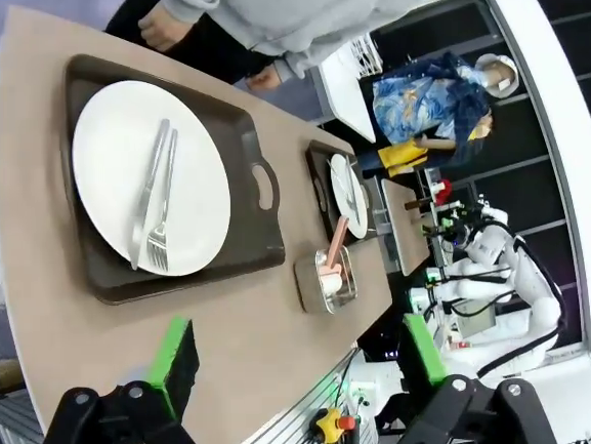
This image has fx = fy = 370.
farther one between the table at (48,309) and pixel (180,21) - pixel (180,21)
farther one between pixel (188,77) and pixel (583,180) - pixel (583,180)
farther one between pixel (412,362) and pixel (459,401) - pixel (412,362)
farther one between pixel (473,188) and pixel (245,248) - pixel (473,188)
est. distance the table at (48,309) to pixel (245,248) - 0.344 meters
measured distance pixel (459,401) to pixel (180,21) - 0.698 meters
